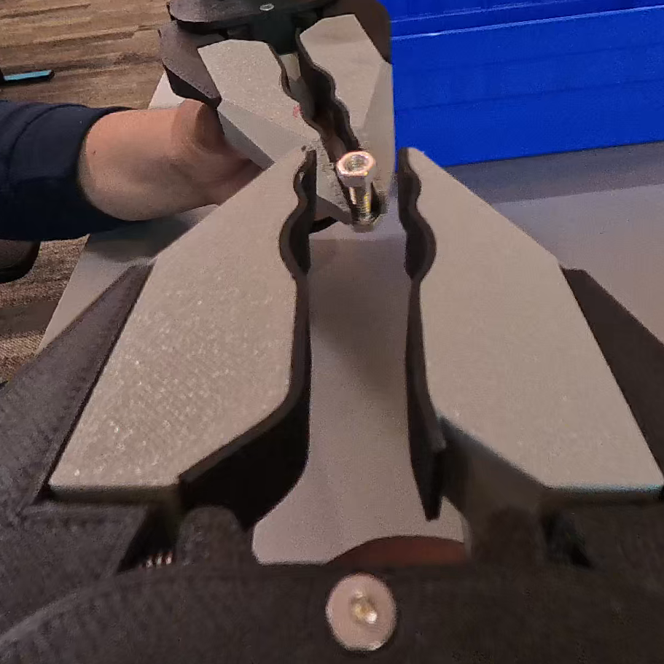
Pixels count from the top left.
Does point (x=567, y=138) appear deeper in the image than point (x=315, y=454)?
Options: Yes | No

Yes

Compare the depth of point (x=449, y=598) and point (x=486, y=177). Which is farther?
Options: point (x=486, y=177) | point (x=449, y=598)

point (x=486, y=177)

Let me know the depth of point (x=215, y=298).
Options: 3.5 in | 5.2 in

3.5 in

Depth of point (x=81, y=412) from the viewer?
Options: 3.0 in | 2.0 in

3.0 in

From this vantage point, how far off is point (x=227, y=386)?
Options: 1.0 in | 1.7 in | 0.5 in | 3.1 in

3.1 in

